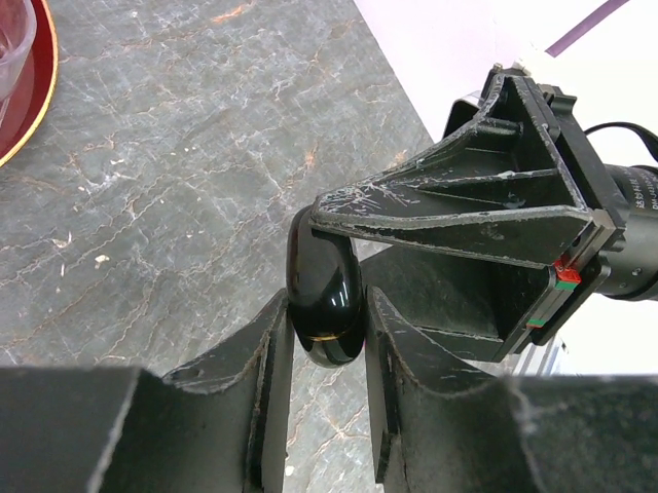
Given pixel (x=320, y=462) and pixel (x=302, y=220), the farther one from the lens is pixel (x=302, y=220).
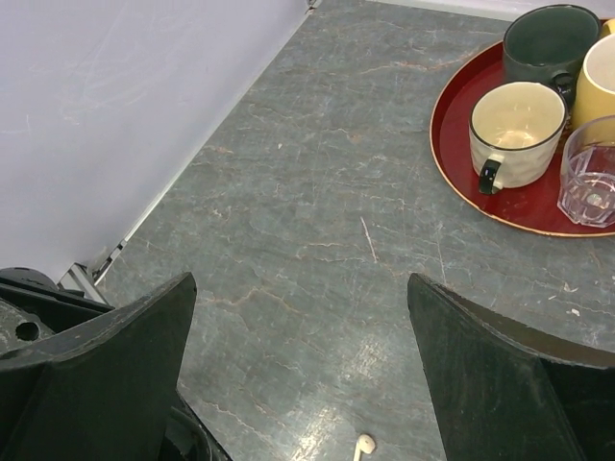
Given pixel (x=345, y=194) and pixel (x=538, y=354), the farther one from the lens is pixel (x=345, y=194).
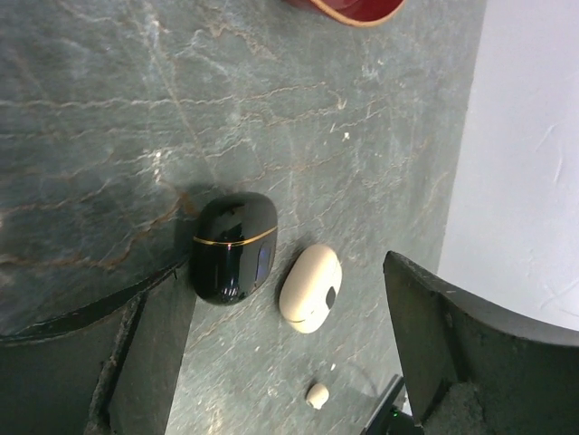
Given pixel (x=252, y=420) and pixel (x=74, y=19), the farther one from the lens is pixel (x=252, y=420).
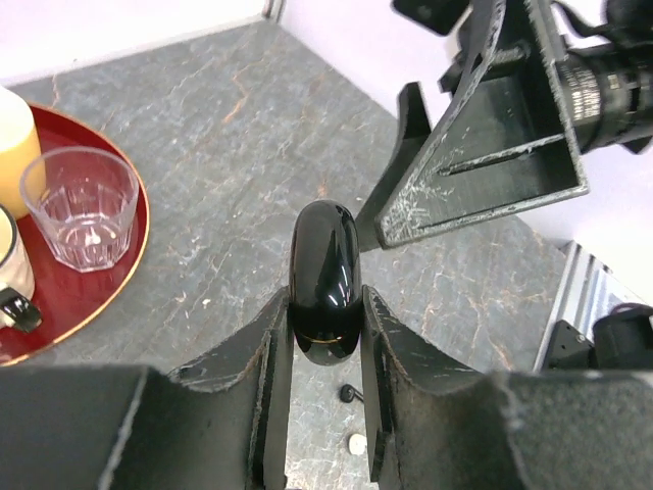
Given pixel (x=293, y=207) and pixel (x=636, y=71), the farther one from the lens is pixel (x=293, y=207).
